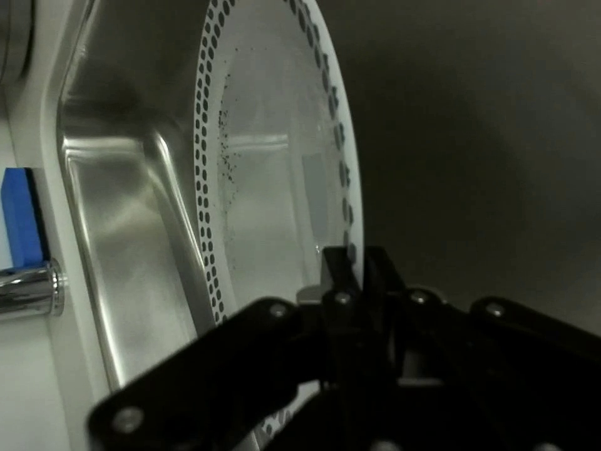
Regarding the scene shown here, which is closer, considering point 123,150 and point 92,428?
point 92,428

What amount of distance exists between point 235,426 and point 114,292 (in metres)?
0.309

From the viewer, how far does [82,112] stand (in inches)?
16.62

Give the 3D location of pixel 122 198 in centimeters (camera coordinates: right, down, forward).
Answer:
(-16.8, -2.5, 42.3)

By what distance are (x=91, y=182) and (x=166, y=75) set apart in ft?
0.401

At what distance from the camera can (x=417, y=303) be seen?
127 millimetres

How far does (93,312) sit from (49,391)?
0.326 feet

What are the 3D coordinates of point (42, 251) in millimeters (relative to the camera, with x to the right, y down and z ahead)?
(-236, 24, 406)

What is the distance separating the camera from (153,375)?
0.308ft

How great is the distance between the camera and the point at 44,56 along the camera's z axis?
0.399 m

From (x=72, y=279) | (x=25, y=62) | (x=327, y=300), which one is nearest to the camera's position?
(x=327, y=300)

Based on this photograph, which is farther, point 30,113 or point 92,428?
point 30,113

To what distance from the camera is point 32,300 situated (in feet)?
1.223

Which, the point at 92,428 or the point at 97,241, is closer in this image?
the point at 92,428

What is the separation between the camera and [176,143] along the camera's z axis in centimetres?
46.1

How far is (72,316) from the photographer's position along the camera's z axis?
0.368 metres

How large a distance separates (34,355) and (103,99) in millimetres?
246

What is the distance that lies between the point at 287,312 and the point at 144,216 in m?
0.341

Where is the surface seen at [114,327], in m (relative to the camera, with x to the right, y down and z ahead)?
(-0.152, 0.083, 0.367)

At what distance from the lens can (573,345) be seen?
110 millimetres

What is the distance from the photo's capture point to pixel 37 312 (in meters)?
0.382

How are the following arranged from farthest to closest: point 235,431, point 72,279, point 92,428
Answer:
point 72,279 → point 235,431 → point 92,428

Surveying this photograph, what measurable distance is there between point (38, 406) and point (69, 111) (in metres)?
0.267
